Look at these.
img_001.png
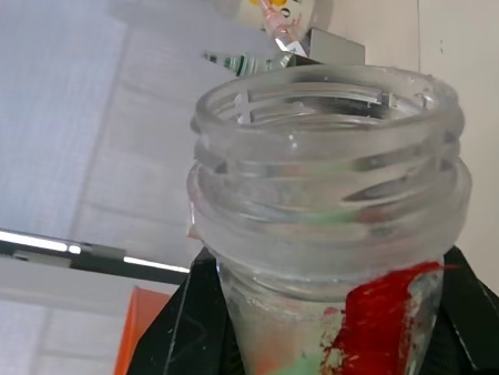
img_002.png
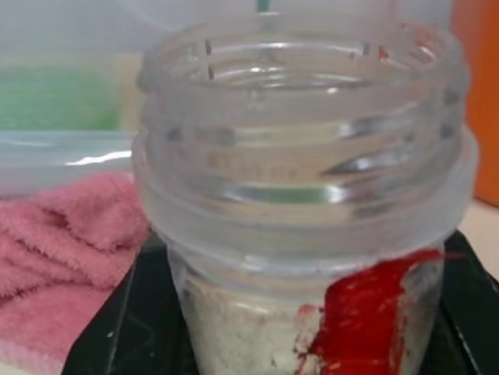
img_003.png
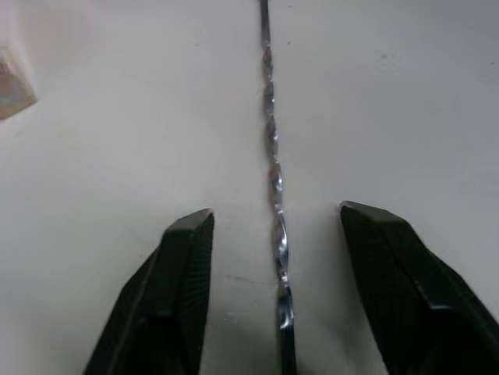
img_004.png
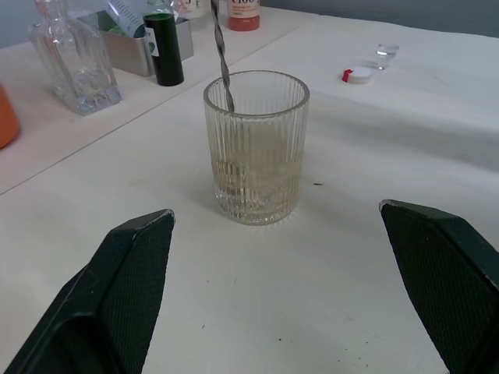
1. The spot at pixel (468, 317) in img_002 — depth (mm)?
63
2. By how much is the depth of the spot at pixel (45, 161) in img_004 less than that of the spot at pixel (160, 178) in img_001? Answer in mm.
377
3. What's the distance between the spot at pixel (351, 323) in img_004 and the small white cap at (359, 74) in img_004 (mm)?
337
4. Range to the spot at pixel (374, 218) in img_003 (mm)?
75
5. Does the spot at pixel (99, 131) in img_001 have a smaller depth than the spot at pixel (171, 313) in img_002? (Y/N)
N
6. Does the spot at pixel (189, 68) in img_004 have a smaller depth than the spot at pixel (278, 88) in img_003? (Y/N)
N
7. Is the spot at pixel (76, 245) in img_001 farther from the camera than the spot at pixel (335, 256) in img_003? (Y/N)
Y
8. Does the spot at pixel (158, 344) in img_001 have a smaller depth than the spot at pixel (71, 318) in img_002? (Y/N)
Y
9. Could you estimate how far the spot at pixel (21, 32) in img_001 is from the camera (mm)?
669
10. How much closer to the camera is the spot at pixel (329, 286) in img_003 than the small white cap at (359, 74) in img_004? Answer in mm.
312
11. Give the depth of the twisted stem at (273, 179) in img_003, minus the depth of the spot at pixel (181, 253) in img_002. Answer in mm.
50
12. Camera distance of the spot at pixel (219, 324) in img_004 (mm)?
181
